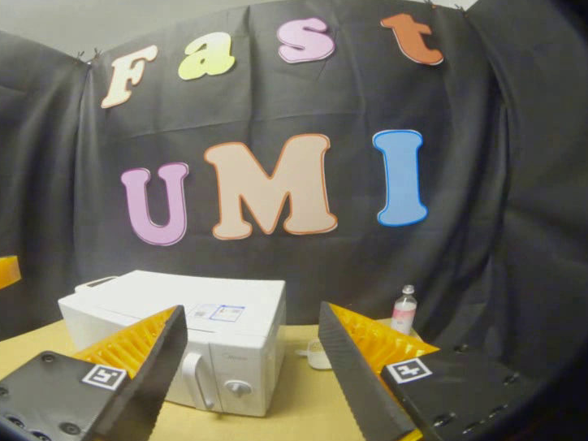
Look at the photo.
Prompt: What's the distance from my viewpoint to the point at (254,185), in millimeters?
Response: 722 mm.

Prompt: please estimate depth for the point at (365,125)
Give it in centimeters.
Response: 67.9 cm.

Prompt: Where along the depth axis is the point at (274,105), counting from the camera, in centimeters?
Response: 69.8 cm.

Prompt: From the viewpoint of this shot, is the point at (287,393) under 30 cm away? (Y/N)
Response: N.

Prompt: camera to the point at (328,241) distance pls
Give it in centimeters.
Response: 72.4 cm.

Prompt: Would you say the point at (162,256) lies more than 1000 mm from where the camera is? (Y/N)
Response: N.

